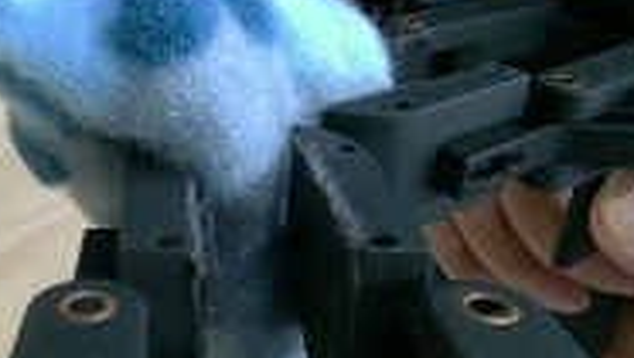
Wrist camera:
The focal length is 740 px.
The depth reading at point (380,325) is 7.6 cm.
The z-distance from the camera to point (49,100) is 8.9 cm.
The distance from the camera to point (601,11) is 18.1 cm.
